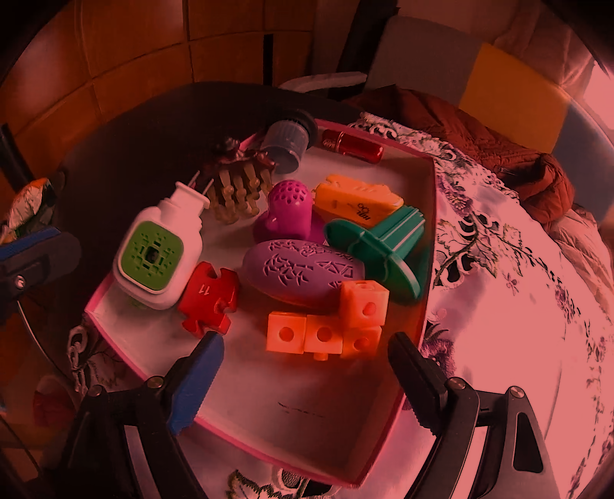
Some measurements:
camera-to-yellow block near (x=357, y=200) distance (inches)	6.7
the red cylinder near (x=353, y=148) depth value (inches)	9.1
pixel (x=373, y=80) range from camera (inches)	26.4
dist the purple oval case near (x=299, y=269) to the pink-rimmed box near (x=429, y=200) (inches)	5.5
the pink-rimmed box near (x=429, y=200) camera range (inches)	7.2
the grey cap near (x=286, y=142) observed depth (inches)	7.3
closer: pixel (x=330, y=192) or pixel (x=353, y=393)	pixel (x=353, y=393)
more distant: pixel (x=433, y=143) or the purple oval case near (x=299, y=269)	pixel (x=433, y=143)
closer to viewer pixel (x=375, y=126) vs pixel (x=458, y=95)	pixel (x=375, y=126)
